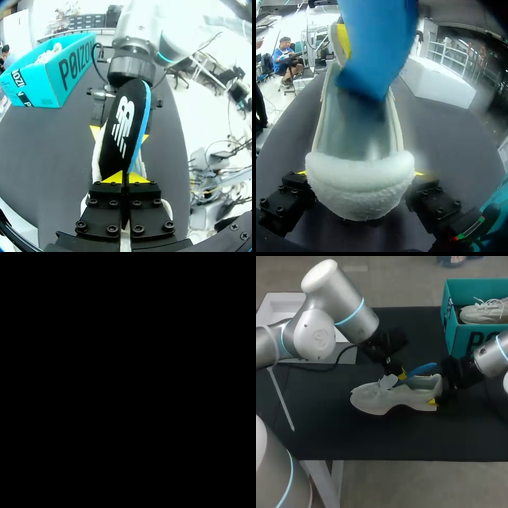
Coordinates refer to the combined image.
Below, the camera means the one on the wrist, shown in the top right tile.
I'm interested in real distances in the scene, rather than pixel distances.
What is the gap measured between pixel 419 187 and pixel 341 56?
5.14 inches

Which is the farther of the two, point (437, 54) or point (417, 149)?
point (437, 54)

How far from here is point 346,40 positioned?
0.077 metres

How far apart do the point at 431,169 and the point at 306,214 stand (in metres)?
0.195

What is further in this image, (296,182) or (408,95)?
(408,95)

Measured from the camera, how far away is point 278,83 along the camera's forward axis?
1854 mm

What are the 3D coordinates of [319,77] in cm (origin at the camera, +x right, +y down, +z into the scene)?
(-23.9, -19.3, 35.6)

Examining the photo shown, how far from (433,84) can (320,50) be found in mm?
4080

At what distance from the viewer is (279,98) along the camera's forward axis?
4.628ft

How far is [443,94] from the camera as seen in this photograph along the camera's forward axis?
33.2 cm

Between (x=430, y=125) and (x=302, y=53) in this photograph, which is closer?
(x=430, y=125)

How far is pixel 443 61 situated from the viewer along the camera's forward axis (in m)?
3.075

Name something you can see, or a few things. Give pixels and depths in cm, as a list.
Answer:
- fluffy heel collar (360,181): 4.8 cm

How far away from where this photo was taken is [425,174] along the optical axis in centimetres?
8.0

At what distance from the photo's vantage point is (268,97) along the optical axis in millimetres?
1390

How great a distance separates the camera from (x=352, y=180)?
0.048 m

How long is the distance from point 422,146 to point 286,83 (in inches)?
105.11

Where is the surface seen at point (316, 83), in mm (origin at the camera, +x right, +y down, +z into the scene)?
(-222, -150, 314)
